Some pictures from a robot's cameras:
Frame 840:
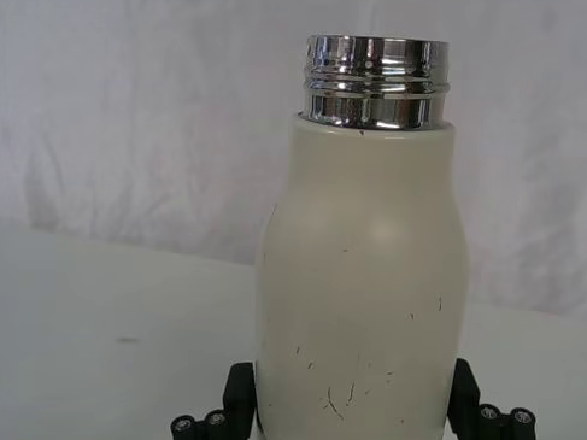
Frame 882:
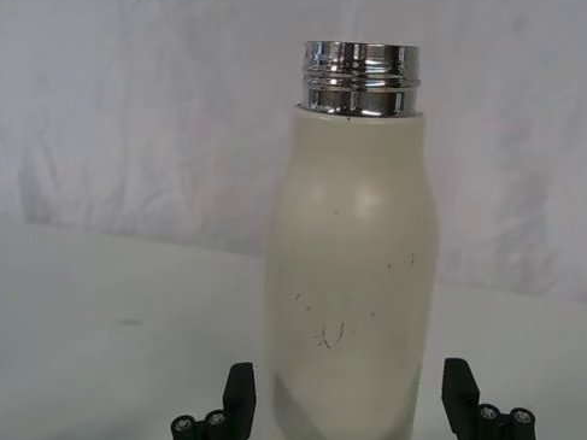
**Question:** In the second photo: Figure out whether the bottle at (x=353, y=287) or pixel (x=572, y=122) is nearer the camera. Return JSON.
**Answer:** {"answer": "bottle at (x=353, y=287)"}

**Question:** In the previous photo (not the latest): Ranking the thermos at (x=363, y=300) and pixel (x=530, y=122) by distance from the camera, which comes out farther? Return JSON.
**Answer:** {"answer": "pixel (x=530, y=122)"}

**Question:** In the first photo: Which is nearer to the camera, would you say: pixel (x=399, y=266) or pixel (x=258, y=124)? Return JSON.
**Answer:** {"answer": "pixel (x=399, y=266)"}

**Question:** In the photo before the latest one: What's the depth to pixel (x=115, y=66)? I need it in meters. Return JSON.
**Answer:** {"answer_m": 0.577}

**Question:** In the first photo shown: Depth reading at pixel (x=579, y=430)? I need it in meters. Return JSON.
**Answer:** {"answer_m": 0.291}

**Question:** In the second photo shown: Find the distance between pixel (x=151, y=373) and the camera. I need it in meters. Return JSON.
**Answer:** {"answer_m": 0.348}

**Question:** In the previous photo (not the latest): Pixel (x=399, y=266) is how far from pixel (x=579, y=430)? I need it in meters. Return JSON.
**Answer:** {"answer_m": 0.265}

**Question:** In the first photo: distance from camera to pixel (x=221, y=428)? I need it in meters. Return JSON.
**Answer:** {"answer_m": 0.146}

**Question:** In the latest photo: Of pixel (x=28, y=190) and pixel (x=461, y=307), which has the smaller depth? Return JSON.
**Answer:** {"answer": "pixel (x=461, y=307)"}

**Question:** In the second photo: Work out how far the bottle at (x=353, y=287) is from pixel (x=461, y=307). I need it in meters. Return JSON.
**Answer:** {"answer_m": 0.346}

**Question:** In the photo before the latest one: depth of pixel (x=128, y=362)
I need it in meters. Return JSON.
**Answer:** {"answer_m": 0.360}

